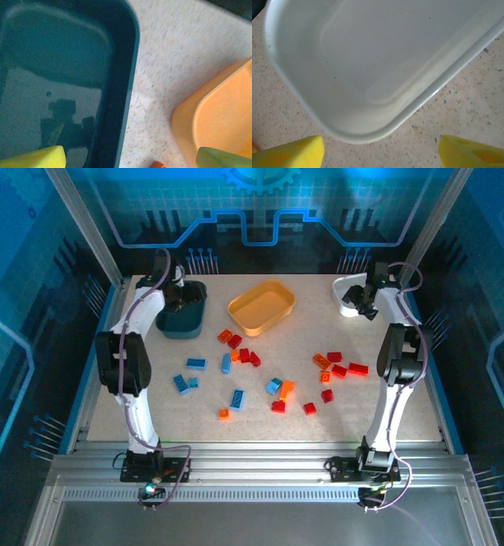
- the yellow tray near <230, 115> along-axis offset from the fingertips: 19.4 cm.
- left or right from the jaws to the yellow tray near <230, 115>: Right.
